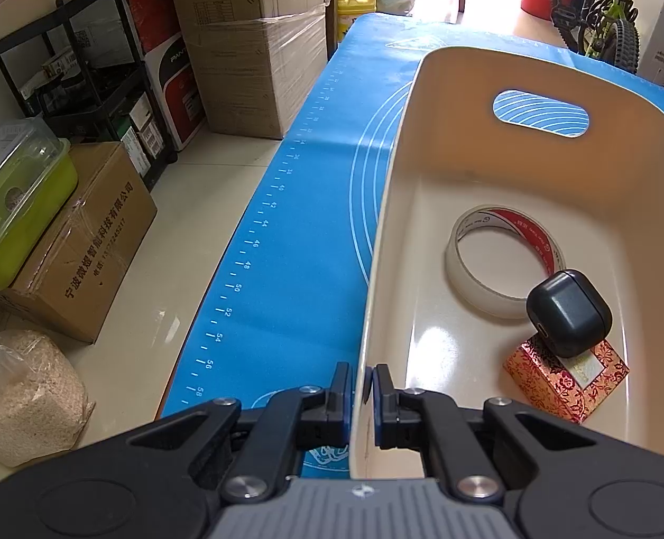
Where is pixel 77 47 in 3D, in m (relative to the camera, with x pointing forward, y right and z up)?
(0.573, -0.520, 0.440)

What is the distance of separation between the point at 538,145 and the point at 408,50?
0.26 m

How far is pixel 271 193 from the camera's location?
0.32 meters

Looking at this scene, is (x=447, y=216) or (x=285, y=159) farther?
(x=285, y=159)

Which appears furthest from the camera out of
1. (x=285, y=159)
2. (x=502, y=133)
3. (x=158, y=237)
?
(x=158, y=237)

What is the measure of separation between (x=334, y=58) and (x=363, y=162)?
202mm

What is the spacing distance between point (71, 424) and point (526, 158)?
823 mm

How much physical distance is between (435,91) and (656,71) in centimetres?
147.4

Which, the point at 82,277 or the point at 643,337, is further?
the point at 82,277

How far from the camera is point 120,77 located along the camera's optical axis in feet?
2.50

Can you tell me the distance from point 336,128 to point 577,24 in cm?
94.1

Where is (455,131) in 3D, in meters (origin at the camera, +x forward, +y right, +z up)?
(0.282, 0.094, 0.108)

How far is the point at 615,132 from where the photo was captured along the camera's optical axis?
23.5 centimetres

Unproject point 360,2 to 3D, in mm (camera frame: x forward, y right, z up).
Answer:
(1162, 81, 945)

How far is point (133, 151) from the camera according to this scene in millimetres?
868

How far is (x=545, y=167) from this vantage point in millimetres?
285

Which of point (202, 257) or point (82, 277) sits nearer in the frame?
point (82, 277)

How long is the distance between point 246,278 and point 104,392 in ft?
2.03

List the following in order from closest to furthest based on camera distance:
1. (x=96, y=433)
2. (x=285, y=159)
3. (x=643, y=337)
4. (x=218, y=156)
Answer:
(x=643, y=337) < (x=285, y=159) < (x=96, y=433) < (x=218, y=156)

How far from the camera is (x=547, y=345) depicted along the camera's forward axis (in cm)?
19.4

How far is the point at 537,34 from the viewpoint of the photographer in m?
1.46

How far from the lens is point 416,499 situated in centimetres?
5.2

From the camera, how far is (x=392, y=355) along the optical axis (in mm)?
228
